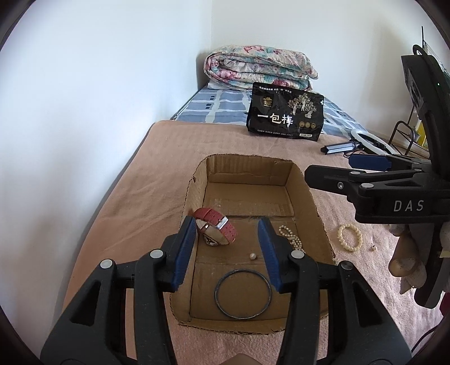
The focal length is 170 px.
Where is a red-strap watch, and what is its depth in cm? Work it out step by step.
Pixel: (214, 226)
Endpoints: (202, 207), (226, 244)
Apparent size = √((226 - 202)² + (244 - 207)²) = 44 px
True size ≈ 5.7 cm
Distance from the camera = focal length · true size / apparent size = 170 · 5.7 / 44 = 22.0 cm
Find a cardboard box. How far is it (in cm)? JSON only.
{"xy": [247, 188], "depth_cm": 32.0}
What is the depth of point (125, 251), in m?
0.210
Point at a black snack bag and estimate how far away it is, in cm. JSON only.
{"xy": [285, 112], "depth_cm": 45.7}
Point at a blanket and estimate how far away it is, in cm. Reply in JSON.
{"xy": [233, 67], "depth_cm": 90.5}
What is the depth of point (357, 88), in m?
1.224
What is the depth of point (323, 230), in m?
0.186
